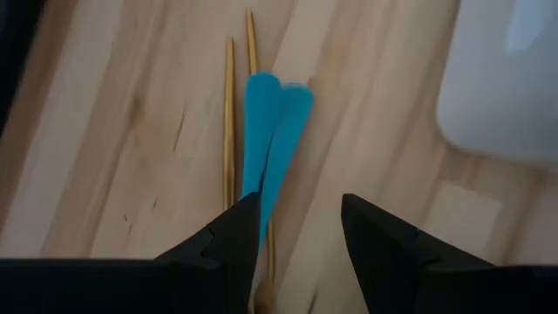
The camera sees pixel (207, 110) at a depth of 6 inches.
From the lens, pixel (327, 87) is about 6 inches away.
In this image, the depth of pixel (238, 42) is roughly 6 inches.
